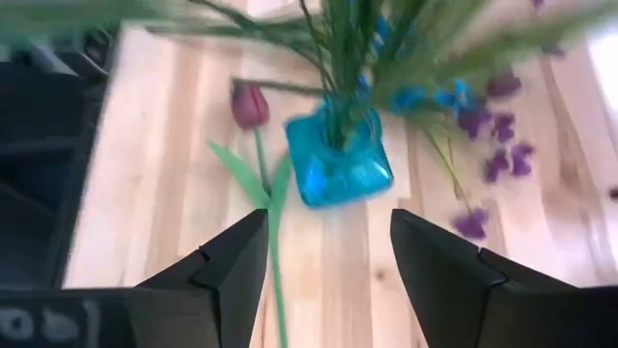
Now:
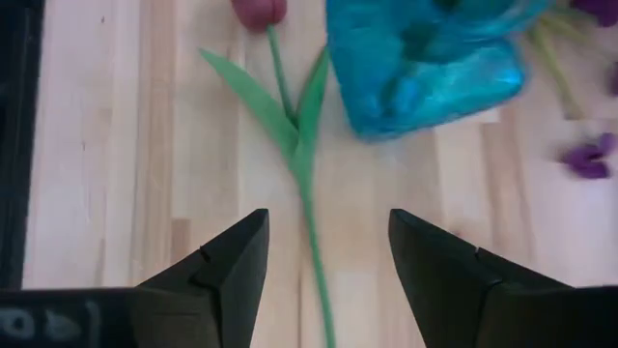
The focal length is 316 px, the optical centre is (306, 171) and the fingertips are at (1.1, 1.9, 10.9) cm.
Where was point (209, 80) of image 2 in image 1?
[212, 161]
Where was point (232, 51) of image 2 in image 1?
[229, 142]
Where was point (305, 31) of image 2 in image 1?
[280, 132]
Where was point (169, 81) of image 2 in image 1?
[185, 160]
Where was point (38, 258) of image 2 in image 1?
[74, 282]
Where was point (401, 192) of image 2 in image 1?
[341, 246]
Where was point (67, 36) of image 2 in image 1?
[117, 124]
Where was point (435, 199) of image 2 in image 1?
[364, 252]
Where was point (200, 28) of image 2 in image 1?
[209, 125]
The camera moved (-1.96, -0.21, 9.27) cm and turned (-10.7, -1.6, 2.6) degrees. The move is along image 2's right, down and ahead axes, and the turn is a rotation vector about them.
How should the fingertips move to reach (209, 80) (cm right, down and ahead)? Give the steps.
Same point in image 1: (212, 161)
Lens distortion: small
With the camera's turn undone = (212, 161) rotated by (10.7, 1.6, -2.6) degrees = (218, 105)
Shift in y = 105 - 80 = 25 px
Pixels from centre = 105 - 171 = -66 px
Depth = (focal length * move down - pixels from centre * move ahead) / shift = (316 * (-0.21) - (-66) * 9.27) / 25 = (-66.36 - (-611.82)) / 25 = 545.46 / 25 = 21.8 cm
Right of the camera = (x - centre x) * depth / focal length = (209 - 306) * 21.8 / 316 = -6.7 cm
Down from the camera = (y - centre y) * depth / focal length = (80 - 171) * 21.8 / 316 = -6.3 cm
From the fingertips = (right, down, depth) - fingertips = (-6.7, -6.3, 21.8) - (1.1, 1.9, 10.9) = (-7.8, -8.2, 10.9) cm
Between the fingers? no
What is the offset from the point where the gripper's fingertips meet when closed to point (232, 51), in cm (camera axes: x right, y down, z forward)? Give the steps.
Same point in image 1: (229, 142)
Lens distortion: small
With the camera's turn undone = (229, 142) rotated by (10.7, 1.6, -2.6) degrees = (233, 85)
Shift in y = 85 - 51 = 34 px
Pixels from centre = 85 - 171 = -86 px
Depth = (focal length * move down - pixels from centre * move ahead) / shift = (316 * (-0.21) - (-86) * 9.27) / 34 = (-66.36 - (-797.22)) / 34 = 730.86 / 34 = 21.5 cm
Right of the camera = (x - centre x) * depth / focal length = (232 - 306) * 21.5 / 316 = -5.0 cm
Down from the camera = (y - centre y) * depth / focal length = (51 - 171) * 21.5 / 316 = -8.2 cm
From the fingertips = (right, down, depth) - fingertips = (-5.0, -8.2, 21.5) - (1.1, 1.9, 10.9) = (-6.1, -10.1, 10.6) cm
Between the fingers? no
